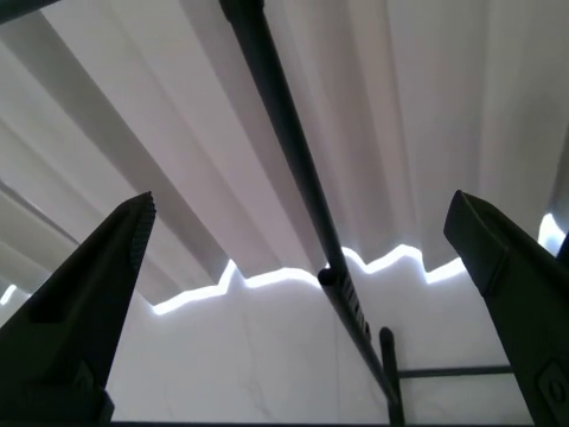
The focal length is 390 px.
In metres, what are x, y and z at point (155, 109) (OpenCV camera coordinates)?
(-0.264, -0.213, 0.777)

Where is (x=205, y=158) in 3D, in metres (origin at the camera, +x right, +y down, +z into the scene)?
(-0.185, -0.129, 0.892)

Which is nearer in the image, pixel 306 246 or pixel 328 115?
pixel 328 115

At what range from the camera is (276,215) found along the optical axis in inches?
40.88

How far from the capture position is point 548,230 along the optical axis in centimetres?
108.5

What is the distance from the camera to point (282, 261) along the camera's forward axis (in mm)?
1223

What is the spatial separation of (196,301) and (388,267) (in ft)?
2.159

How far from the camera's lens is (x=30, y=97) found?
74.6 centimetres

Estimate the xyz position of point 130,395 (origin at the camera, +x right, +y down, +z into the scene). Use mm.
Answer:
(-499, 590, 1222)

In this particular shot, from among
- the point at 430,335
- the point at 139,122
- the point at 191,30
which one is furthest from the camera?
the point at 430,335

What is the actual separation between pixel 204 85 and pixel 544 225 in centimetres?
96.8

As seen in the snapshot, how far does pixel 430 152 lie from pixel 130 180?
720 millimetres

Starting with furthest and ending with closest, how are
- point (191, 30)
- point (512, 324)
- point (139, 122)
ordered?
point (139, 122) > point (191, 30) > point (512, 324)

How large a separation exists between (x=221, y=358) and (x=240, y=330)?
10.4 cm

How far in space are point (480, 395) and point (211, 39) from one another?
1.036 metres

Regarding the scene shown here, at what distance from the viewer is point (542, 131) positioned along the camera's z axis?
830mm

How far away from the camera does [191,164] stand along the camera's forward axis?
90.7 centimetres

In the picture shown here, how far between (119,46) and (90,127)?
229mm

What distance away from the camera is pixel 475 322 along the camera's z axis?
3.515 ft

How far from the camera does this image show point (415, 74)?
72.9 centimetres

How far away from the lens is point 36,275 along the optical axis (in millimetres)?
1525

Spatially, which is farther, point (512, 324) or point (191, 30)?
point (191, 30)
